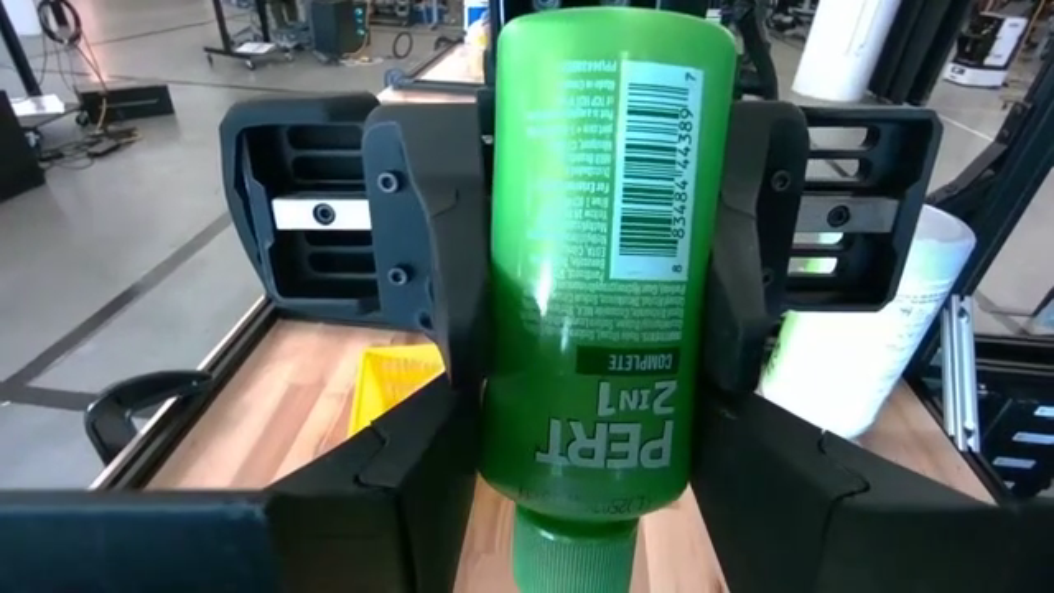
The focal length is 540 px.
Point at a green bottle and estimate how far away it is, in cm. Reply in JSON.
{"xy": [616, 74], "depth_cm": 7.6}
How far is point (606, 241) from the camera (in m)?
0.079
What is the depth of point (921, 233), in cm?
41.6
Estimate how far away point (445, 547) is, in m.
0.078
